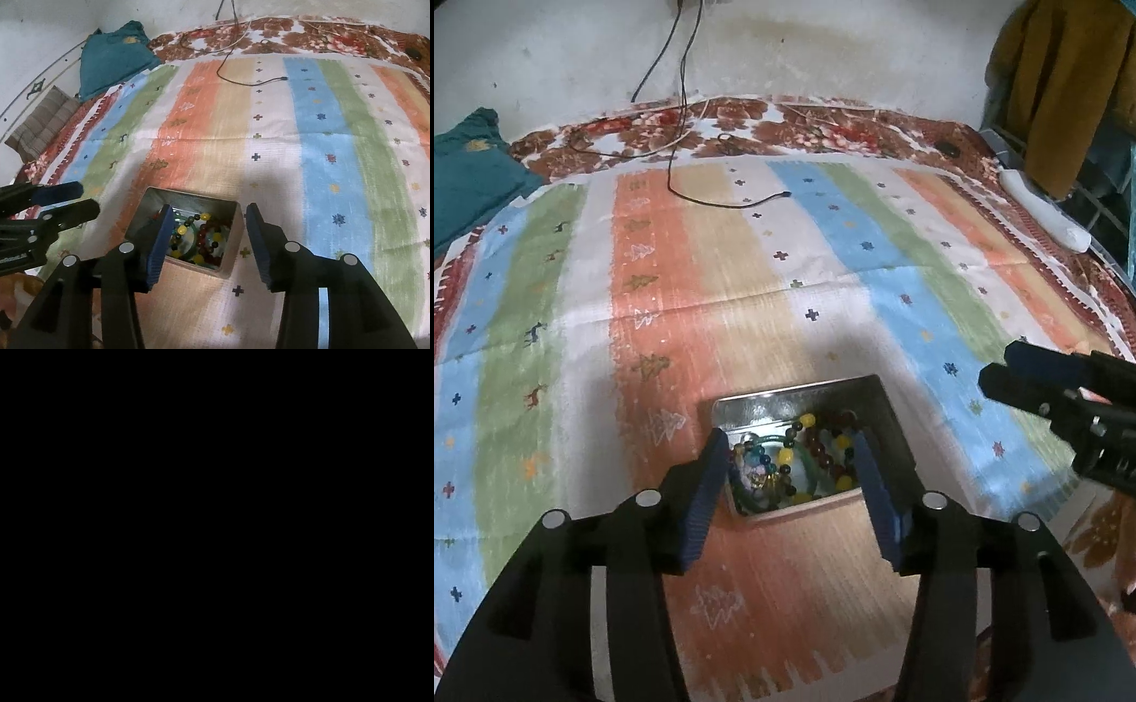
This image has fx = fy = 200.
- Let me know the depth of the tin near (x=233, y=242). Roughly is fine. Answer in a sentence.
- The tin near (x=233, y=242) is at a depth of 0.23 metres.
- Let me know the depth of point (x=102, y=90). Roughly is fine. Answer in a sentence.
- In camera coordinates, point (x=102, y=90) has a depth of 0.71 metres.
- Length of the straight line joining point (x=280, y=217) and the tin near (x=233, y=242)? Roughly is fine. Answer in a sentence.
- distance from point (x=280, y=217) to the tin near (x=233, y=242) is roughly 0.09 metres
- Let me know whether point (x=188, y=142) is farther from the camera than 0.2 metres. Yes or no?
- Yes
